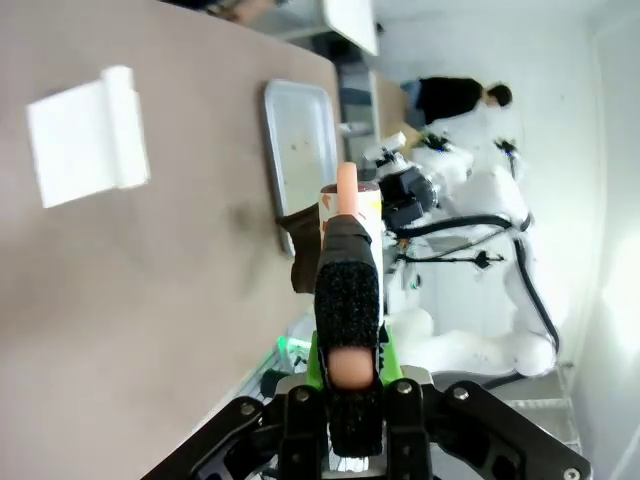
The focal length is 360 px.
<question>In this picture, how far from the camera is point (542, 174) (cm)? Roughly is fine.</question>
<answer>322cm</answer>
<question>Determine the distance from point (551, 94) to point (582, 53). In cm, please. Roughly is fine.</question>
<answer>63cm</answer>
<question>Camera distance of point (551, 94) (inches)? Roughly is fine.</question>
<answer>115in</answer>
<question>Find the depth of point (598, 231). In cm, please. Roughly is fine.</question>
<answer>310cm</answer>
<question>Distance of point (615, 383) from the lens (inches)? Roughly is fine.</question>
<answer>98in</answer>
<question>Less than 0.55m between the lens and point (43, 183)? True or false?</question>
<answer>True</answer>
